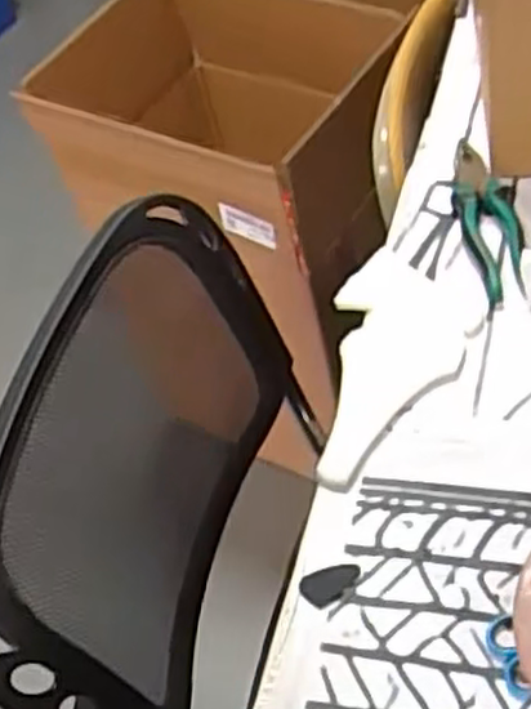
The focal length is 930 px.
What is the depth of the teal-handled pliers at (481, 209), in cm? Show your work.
Edge pixels: (460, 144), (502, 305)
Real size parallel to the image plane: about 14.7 cm
Size in pixels = sqrt((502 - 460)^2 + (305 - 144)^2) = 166 px
Depth = focal length * real size / size in pixels = 930 * 14.7 / 166 = 82.4 cm
